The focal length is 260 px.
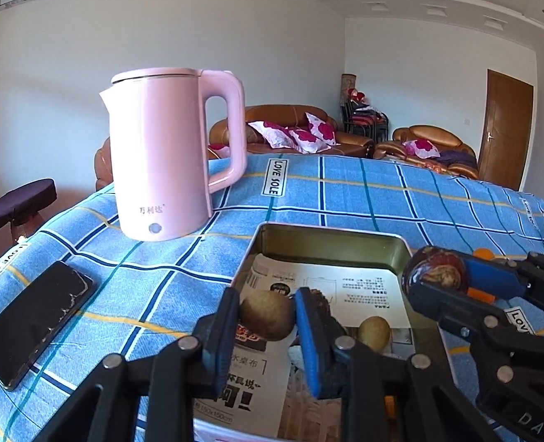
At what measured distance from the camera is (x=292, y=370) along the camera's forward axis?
0.154 m

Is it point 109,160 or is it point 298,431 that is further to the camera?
point 109,160

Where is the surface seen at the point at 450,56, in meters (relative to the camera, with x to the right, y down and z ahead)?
(2.837, -2.650, 2.629)

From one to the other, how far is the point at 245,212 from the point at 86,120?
6.478ft

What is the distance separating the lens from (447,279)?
0.104m

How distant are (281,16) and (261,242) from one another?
11.648 ft

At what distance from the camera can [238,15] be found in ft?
6.999

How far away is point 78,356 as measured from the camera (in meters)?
0.138

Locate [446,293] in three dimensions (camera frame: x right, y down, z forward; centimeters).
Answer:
(8.0, 3.2, 9.3)

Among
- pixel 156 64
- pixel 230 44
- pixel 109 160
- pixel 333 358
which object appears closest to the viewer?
pixel 333 358

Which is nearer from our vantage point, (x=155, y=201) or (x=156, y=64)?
(x=155, y=201)

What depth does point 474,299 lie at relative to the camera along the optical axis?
0.082 m

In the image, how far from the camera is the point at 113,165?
27.2cm

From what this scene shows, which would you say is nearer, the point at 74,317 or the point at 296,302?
the point at 296,302

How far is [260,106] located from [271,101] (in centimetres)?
37.2

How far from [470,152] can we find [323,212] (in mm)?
3814

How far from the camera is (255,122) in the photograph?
2.354 m

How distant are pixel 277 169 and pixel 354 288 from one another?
267 mm

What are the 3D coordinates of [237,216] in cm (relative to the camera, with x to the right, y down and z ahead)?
(-5.0, -0.7, 36.0)

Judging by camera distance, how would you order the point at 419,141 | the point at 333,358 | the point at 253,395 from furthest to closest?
1. the point at 419,141
2. the point at 253,395
3. the point at 333,358

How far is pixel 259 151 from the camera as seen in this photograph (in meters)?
2.082

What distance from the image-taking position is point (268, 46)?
8.505ft

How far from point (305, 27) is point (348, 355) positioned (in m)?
4.092
